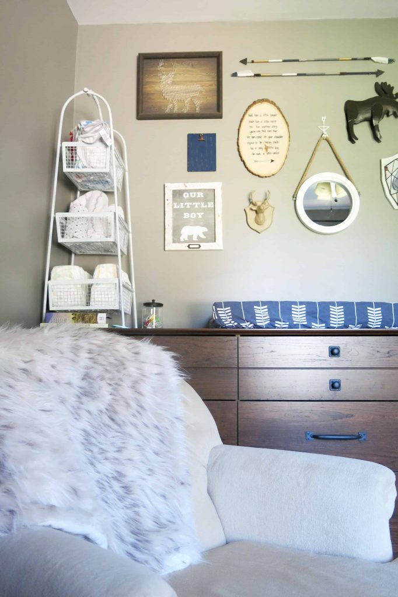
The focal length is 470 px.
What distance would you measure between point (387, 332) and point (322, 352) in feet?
0.95

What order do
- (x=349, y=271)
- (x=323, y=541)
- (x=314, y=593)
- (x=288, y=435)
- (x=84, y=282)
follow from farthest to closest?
(x=349, y=271)
(x=84, y=282)
(x=288, y=435)
(x=323, y=541)
(x=314, y=593)

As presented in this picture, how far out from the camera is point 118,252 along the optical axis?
7.89 ft

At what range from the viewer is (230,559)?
0.95 m

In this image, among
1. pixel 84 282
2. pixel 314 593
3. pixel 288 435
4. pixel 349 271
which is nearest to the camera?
pixel 314 593

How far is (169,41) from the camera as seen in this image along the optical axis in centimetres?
296

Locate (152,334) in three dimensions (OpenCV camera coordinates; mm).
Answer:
(-203, 157, 2064)

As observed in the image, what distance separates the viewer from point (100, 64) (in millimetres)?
2961

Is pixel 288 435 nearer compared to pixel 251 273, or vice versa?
pixel 288 435

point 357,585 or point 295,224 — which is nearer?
point 357,585

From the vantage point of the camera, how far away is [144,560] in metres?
0.82

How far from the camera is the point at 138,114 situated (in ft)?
9.50

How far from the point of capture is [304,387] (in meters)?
2.00

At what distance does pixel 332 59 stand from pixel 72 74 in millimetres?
1594

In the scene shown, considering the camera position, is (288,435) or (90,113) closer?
(288,435)

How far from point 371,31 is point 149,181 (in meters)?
1.66

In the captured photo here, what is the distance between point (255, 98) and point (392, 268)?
1.32m

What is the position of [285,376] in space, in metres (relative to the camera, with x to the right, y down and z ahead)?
(0.37, 0.33, 2.01)

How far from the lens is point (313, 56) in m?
2.91

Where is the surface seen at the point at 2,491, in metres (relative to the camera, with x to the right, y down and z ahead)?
(-0.27, 0.26, 0.64)

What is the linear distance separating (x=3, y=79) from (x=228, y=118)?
4.48 feet

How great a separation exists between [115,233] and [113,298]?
374 mm

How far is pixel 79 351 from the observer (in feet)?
3.28
